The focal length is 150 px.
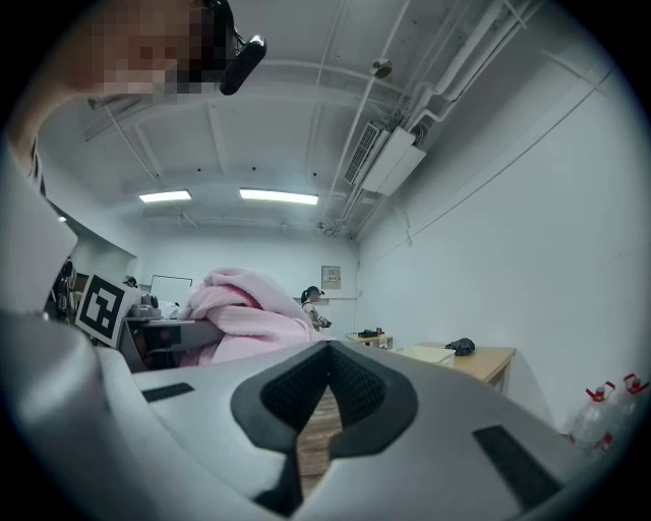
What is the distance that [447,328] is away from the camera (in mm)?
1364

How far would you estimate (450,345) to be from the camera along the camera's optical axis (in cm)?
99.2

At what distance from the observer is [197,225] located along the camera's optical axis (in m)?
3.03

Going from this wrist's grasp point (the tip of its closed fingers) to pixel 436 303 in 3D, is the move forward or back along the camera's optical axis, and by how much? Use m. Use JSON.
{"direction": "forward", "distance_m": 1.447}

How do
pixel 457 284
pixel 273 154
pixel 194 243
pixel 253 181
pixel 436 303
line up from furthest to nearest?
1. pixel 194 243
2. pixel 253 181
3. pixel 273 154
4. pixel 436 303
5. pixel 457 284

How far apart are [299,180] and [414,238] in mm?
2220

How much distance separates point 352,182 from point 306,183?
3.451ft

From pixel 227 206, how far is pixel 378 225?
3283mm

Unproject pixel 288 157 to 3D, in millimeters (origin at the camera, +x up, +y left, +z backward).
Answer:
(1703, 639, -2177)

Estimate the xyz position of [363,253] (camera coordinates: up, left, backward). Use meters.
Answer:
(0.189, -0.842, -3.542)

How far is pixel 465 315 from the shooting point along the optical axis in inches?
46.36

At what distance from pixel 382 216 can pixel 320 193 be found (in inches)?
50.51

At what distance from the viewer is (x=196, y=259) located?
291.2 cm

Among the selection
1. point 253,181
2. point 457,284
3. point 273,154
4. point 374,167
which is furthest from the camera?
point 253,181

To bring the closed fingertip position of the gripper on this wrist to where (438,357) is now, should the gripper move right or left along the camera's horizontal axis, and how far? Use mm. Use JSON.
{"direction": "right", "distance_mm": 713}

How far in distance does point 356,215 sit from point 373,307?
2.01 meters

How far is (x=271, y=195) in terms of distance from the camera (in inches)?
85.84

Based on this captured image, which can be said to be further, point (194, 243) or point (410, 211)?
point (194, 243)

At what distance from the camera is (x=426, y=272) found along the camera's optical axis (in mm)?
1750

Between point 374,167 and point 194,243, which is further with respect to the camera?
point 194,243

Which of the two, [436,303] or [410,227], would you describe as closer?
[436,303]

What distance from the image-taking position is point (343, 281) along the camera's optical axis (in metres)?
3.60

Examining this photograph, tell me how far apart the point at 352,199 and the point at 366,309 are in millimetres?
2268

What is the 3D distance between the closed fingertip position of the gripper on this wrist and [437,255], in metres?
1.99

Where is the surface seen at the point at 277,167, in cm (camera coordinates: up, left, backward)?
(163.5, 87.2, -234.2)

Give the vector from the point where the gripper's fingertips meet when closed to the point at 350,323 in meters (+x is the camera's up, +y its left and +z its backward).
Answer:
(-1.350, -0.528, -3.262)

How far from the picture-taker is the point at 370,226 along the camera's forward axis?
3244mm
